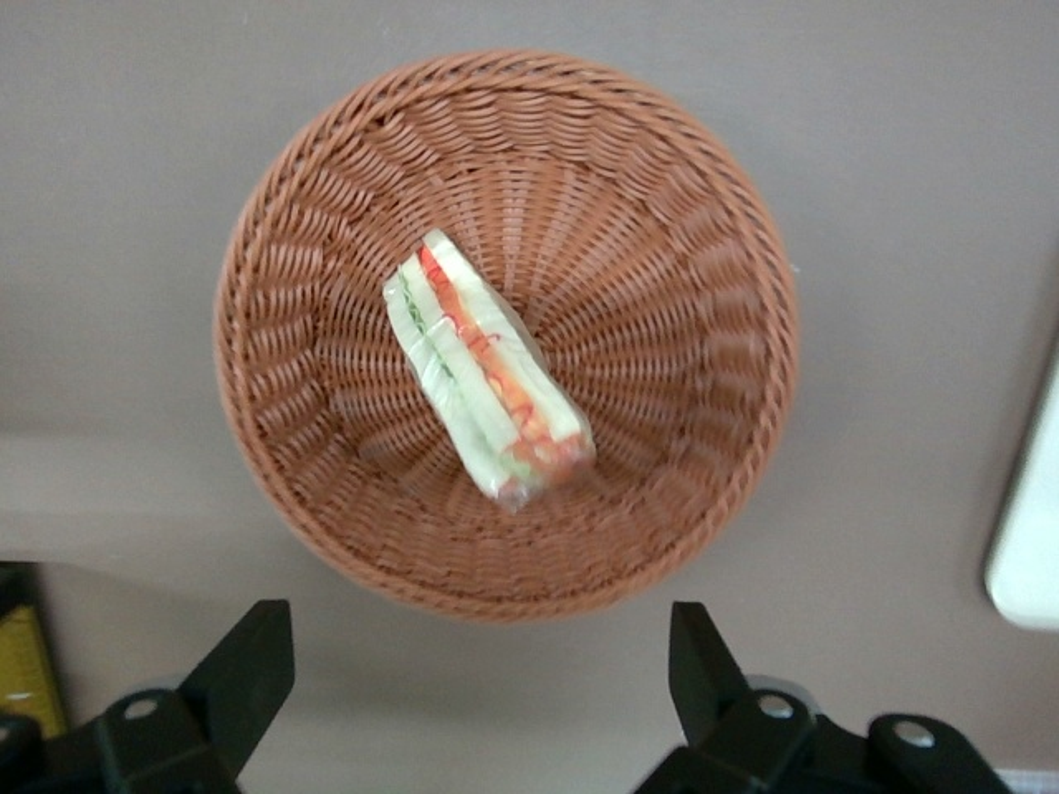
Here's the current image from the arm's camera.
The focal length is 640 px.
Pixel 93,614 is 0mm above the work surface.
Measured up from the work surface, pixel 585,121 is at 38mm.
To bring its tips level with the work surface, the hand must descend 226mm.
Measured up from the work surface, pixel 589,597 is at 59mm.
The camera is 366mm above the work surface.
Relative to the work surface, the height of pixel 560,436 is 125mm.
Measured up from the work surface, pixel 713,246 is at 28mm.
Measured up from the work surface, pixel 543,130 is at 27mm.
